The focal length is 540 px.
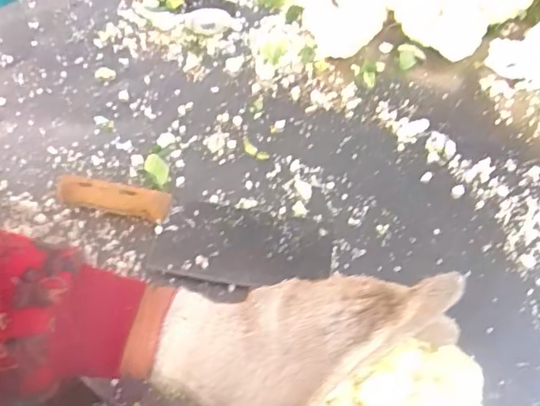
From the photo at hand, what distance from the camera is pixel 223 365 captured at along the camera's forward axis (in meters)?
0.32

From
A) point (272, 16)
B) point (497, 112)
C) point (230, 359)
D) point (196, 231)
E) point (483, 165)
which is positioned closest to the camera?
point (230, 359)

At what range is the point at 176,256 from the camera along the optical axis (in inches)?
21.58

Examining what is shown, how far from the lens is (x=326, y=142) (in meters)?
0.67

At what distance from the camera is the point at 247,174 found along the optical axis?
24.84 inches

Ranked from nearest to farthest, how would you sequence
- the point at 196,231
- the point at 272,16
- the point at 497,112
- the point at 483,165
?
1. the point at 196,231
2. the point at 483,165
3. the point at 497,112
4. the point at 272,16

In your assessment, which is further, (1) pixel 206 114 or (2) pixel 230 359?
(1) pixel 206 114

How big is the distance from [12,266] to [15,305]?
0.03m

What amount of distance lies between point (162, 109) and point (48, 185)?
0.571ft

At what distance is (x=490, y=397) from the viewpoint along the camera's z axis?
0.48m

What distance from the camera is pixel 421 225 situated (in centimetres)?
59.9

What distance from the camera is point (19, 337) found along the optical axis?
0.30m

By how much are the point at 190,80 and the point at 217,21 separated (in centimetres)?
12.5

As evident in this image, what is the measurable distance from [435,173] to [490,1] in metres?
0.36

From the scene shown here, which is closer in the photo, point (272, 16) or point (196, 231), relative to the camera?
point (196, 231)

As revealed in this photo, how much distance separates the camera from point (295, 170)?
0.64 meters

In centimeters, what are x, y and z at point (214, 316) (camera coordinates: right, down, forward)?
(-3.4, 7.1, 33.8)

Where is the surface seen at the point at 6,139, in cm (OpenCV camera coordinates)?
(-31.5, -7.6, 64.8)

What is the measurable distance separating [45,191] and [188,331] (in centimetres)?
34.4

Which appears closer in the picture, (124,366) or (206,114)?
(124,366)

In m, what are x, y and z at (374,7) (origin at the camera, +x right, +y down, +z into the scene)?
(0.155, -0.289, 0.802)

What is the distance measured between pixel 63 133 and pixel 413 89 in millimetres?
458

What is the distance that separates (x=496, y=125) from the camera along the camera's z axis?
0.70m
